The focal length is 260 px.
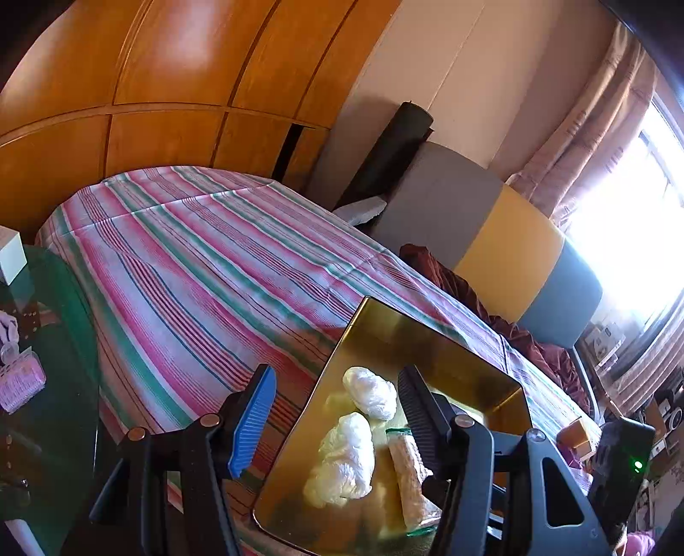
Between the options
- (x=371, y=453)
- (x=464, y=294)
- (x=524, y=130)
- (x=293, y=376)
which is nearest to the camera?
(x=371, y=453)

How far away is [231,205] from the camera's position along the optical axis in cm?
45.8

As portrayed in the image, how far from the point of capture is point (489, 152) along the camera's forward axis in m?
0.96

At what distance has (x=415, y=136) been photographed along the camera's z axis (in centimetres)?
96.0

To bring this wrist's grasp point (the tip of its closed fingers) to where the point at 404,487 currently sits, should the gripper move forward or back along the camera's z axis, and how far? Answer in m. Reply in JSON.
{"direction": "forward", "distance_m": 0.035}

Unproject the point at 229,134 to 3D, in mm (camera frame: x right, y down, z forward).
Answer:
(-340, -528, 674)

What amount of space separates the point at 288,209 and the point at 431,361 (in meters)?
0.41

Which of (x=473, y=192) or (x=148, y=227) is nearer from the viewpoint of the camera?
(x=148, y=227)

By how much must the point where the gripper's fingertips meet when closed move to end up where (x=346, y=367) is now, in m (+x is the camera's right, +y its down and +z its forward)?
(0.011, 0.039, 0.149)

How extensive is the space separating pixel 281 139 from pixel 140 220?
80.6 cm

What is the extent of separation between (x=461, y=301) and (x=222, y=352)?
0.57 metres

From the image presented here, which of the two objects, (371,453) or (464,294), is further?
(464,294)

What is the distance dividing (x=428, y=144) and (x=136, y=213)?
1.07 metres

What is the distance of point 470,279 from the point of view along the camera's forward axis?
96.5cm

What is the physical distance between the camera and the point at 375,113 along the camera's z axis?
108.0 cm

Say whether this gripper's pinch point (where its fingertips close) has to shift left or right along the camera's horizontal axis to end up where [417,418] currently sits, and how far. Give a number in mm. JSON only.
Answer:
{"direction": "right", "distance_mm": 31}

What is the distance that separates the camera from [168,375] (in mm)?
184

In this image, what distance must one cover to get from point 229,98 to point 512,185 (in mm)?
1204

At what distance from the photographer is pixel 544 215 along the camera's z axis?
82.2 cm

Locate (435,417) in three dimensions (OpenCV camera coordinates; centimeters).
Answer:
(3.4, 4.1, 8.0)

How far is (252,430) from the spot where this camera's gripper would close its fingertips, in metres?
0.06

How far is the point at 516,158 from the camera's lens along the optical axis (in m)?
0.90

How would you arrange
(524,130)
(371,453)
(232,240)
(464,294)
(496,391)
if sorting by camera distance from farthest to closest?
(524,130)
(464,294)
(232,240)
(496,391)
(371,453)

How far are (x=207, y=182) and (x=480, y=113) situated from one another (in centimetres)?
122.9

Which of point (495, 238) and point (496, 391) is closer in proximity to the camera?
point (496, 391)

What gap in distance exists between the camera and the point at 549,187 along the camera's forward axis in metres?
0.80

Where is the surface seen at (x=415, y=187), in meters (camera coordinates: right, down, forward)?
(0.322, -0.451, 0.959)
